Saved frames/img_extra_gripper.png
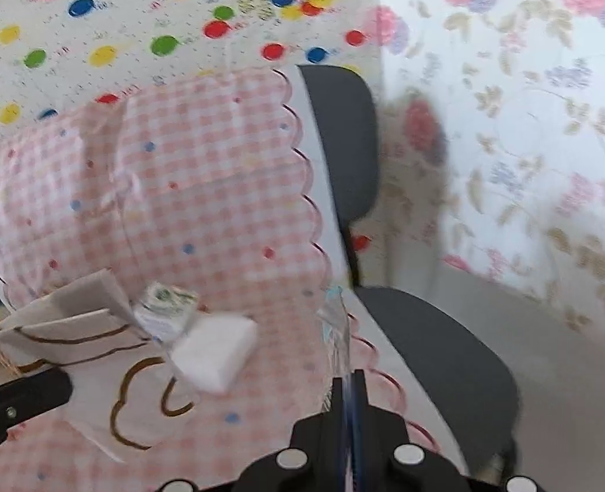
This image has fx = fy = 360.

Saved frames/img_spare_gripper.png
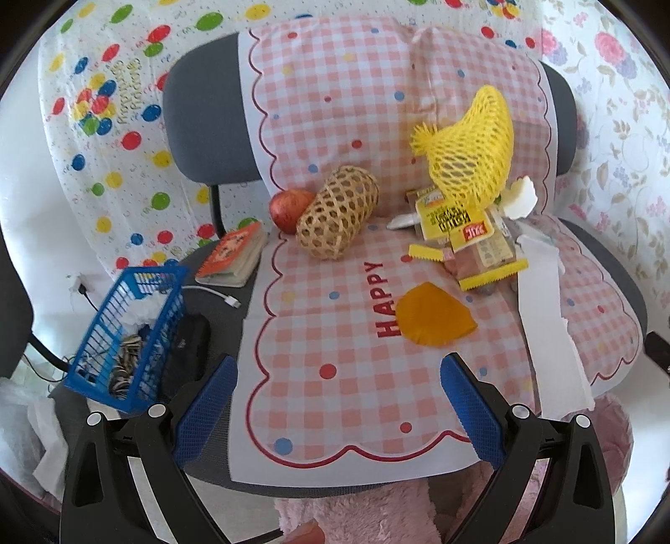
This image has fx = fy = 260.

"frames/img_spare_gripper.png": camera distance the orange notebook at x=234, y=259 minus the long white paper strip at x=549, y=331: 0.09 meters
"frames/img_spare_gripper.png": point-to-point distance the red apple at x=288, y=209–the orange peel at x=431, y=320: 0.25 meters
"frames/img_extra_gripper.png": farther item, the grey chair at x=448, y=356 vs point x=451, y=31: point x=451, y=31
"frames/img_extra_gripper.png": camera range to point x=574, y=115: 0.36 meters
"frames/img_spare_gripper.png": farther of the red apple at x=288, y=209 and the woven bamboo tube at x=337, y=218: the red apple
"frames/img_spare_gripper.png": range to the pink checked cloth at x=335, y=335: 0.25 meters
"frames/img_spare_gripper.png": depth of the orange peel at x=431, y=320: 0.24 meters
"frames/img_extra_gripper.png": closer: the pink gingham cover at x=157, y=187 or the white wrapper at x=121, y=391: the white wrapper
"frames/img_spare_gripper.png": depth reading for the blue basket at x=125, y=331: 0.22 meters
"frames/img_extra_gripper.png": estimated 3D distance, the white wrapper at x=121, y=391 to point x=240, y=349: 0.20 meters
